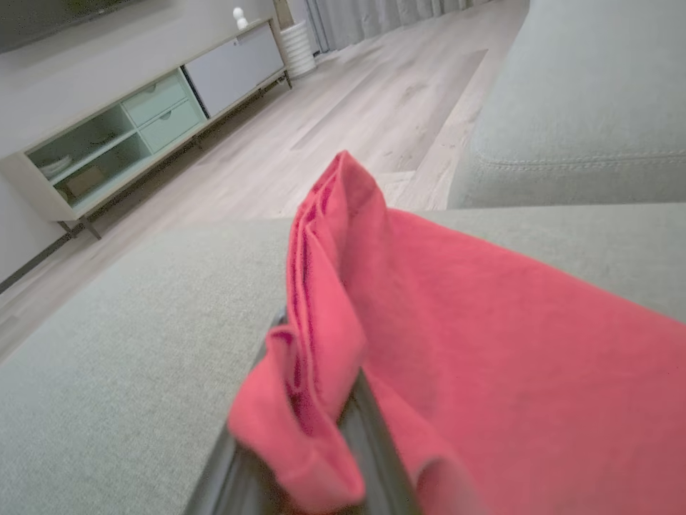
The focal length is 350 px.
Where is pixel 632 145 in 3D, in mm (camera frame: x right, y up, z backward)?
(268, 103, -356)

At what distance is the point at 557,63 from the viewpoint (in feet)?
1.668

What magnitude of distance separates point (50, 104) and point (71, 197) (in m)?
0.516

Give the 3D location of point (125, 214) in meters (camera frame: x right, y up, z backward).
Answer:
(-1.197, 0.239, -1.833)

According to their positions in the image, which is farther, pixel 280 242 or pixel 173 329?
pixel 280 242

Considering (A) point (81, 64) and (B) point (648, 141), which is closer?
(B) point (648, 141)

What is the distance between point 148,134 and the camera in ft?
6.033

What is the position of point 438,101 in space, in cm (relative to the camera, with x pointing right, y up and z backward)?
(39.1, 64.5, -156.6)

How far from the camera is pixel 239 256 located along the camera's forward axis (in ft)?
1.140

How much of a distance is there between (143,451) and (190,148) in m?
2.619

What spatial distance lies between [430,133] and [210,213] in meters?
0.913

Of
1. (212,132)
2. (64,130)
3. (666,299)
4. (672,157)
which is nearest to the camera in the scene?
(666,299)

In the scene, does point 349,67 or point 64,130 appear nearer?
point 64,130

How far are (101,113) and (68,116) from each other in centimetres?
20.5

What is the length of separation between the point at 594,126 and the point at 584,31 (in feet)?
0.933

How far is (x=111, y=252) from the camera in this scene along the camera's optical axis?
1.498m

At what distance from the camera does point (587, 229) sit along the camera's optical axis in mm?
241

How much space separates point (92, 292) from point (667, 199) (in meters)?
0.614

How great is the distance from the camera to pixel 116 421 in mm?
213

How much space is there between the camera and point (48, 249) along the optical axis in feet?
5.640

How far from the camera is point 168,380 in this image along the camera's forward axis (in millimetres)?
228

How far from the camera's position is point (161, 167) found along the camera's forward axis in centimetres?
234.4

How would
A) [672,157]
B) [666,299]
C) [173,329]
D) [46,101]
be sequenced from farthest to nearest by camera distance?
[46,101] → [672,157] → [173,329] → [666,299]
